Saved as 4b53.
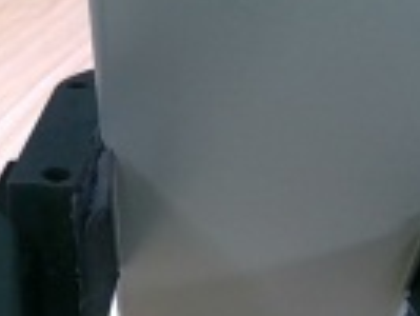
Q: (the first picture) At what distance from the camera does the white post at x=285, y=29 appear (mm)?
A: Approximately 68 millimeters
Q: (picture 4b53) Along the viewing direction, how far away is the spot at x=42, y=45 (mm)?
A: Approximately 423 millimeters
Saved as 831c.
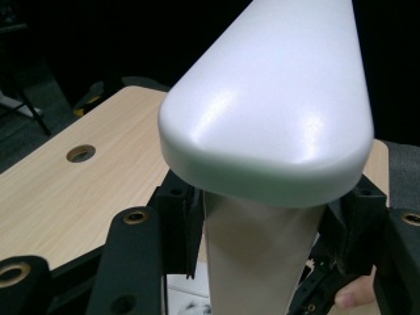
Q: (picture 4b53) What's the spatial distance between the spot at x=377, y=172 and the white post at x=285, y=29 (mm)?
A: Approximately 22 millimeters
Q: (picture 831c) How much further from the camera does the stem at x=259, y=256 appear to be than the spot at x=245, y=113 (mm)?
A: Approximately 35 millimeters
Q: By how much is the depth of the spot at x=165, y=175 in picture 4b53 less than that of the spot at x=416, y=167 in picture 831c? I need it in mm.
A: 1165 millimeters
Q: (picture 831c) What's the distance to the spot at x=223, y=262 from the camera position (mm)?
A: Approximately 111 millimeters
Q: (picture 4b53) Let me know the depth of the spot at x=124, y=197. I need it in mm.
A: Approximately 88 millimeters
